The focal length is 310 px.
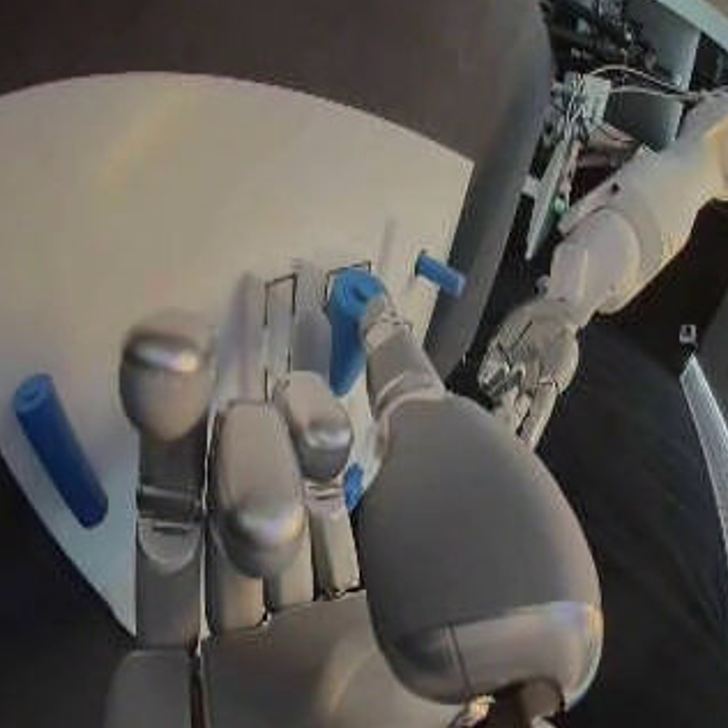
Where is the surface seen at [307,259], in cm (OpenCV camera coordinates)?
(-3.1, -4.7, 16.8)

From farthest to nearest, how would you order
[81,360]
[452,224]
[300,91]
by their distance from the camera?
[452,224]
[300,91]
[81,360]

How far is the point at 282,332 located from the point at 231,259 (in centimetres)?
4.4

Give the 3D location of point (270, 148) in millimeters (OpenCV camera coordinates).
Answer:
(-40, -76, 122)

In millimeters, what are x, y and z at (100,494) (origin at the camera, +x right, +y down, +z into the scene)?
(-102, 37, 89)

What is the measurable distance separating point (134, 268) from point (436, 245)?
0.929 feet

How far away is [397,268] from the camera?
0.260 metres

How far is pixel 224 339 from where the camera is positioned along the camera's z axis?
14.0 centimetres

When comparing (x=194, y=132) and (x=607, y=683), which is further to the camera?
(x=607, y=683)

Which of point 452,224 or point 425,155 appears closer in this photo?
point 425,155

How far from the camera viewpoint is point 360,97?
152 mm

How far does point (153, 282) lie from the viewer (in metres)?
0.101

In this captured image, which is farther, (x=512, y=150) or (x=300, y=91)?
(x=512, y=150)

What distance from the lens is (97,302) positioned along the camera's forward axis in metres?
0.084

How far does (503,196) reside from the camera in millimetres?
496

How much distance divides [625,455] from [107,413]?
1764 mm

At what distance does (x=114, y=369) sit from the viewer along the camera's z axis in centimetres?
9.8

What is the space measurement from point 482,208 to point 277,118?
37.3 centimetres

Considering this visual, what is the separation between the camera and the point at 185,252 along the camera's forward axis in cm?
10.8

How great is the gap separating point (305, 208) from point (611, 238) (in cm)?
32.5

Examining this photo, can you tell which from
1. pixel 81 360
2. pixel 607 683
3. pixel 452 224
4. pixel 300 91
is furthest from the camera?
pixel 607 683

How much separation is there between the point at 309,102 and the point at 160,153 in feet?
0.237

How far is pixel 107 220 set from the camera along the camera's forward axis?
78 millimetres
